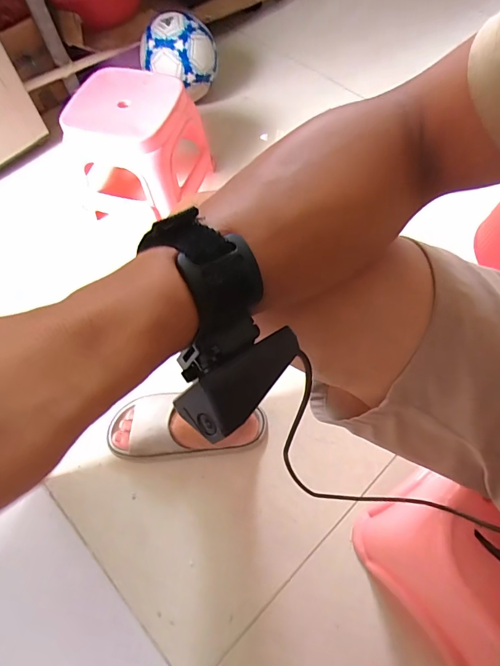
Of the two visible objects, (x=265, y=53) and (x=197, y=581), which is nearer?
(x=197, y=581)

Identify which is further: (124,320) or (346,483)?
(346,483)

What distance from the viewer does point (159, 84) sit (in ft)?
2.663

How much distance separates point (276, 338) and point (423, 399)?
0.581ft

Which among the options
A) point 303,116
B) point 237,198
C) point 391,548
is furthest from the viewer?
point 303,116

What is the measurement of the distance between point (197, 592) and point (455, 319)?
566 mm

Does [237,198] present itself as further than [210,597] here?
No

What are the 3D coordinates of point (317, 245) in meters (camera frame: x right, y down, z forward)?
(0.035, -0.045, 0.208)

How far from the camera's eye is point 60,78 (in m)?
1.028

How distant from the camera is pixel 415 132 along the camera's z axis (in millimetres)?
235

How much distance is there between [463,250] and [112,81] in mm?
761

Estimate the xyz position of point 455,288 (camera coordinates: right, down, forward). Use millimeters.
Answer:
(154, -34, 303)

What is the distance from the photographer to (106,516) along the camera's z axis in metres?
0.650

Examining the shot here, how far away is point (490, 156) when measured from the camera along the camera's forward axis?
22.2cm

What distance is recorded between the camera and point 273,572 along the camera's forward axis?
627 mm

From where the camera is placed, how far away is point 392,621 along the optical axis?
0.591 m

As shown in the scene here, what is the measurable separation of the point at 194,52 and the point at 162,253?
3.356ft

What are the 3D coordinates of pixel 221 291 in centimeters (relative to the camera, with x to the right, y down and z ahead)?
(-1.2, -1.8, 17.6)

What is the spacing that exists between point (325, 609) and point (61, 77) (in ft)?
4.242

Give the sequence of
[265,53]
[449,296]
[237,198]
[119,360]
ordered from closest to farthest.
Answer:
[119,360], [237,198], [449,296], [265,53]

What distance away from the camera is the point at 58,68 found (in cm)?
102.2

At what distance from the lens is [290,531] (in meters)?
0.648

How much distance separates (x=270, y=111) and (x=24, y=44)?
2.611 ft
